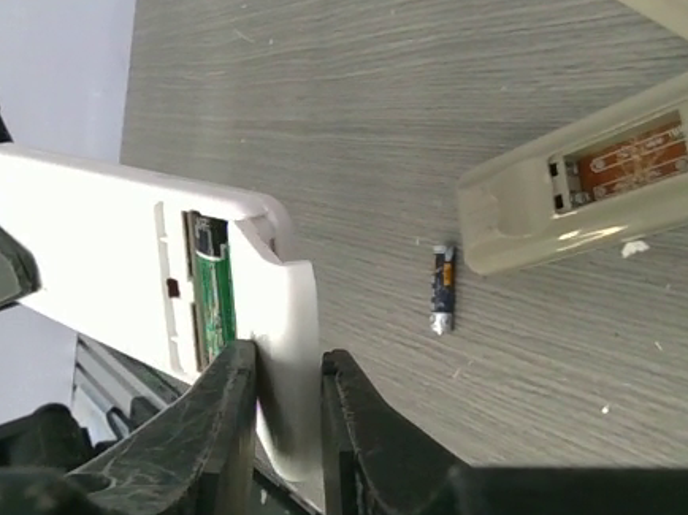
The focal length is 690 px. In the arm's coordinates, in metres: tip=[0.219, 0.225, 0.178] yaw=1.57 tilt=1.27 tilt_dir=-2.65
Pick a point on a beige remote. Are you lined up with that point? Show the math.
Beige remote: pixel (641, 187)
Where the gripper would land if lowered straight down: (685, 366)
Gap right in the image ≈ 0.002 m
Gap up in the image ≈ 0.060 m
Image right, in the arm's axes = (cos(yaw), sin(yaw)) = (cos(1.57), sin(1.57)) = (0.001, 1.000)
Image up, in the arm's axes = (-sin(yaw), cos(yaw)) = (-1.000, 0.001)
Move = gap right × image right + gap up × image up = 0.002 × (0.001, 1.000) + 0.060 × (-1.000, 0.001) = (-0.060, 0.002) m
New position = tip + move = (0.219, 0.225) + (-0.060, 0.002) = (0.159, 0.227) m
Distance to move = √((-0.060)² + 0.002²) = 0.060 m
Lined up (within 0.02 m)? 0.060 ≥ 0.02, so no
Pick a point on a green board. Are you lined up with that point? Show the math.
Green board: pixel (214, 282)
Where the gripper would land if lowered straight down: (685, 366)
Gap right in the image ≈ -0.019 m
Gap up in the image ≈ 0.019 m
Image right, in the arm's axes = (cos(yaw), sin(yaw)) = (cos(1.57), sin(1.57)) = (0.001, 1.000)
Image up, in the arm's axes = (-sin(yaw), cos(yaw)) = (-1.000, 0.001)
Move = gap right × image right + gap up × image up = -0.019 × (0.001, 1.000) + 0.019 × (-1.000, 0.001) = (-0.019, -0.019) m
New position = tip + move = (0.219, 0.225) + (-0.019, -0.019) = (0.200, 0.206) m
Distance to move = √((-0.019)² + (-0.019)²) = 0.027 m
Lined up (within 0.02 m)? 0.027 ≥ 0.02, so no
